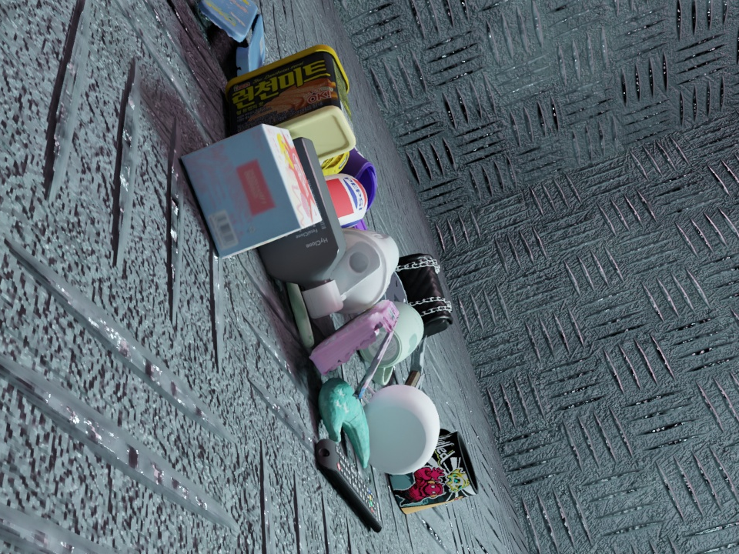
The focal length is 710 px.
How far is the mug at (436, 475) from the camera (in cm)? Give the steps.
Edge pixels: (389, 483), (471, 460)
True size ≈ 11.2 cm
Size in the image = √((471 - 389)² + (483 - 460)²) = 85 px
Depth = focal length · true size / size in the image = 710 · 11.2 / 85 = 93.6 cm
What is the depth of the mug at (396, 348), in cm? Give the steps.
Edge pixels: (418, 313), (373, 382)
True size ≈ 11.9 cm
Size in the image = √((418 - 373)² + (382 - 313)²) = 82 px
Depth = focal length · true size / size in the image = 710 · 11.9 / 82 = 103.0 cm
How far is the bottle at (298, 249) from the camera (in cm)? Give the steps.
Edge pixels: (300, 137), (317, 317)
True size ≈ 18.3 cm
Size in the image = √((317 - 300)² + (317 - 137)²) = 181 px
Depth = focal length · true size / size in the image = 710 · 18.3 / 181 = 71.8 cm
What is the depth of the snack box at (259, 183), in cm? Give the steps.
Edge pixels: (231, 136), (272, 241)
True size ≈ 10.0 cm
Size in the image = √((272 - 231)² + (241 - 136)²) = 113 px
Depth = focal length · true size / size in the image = 710 · 10.0 / 113 = 62.8 cm
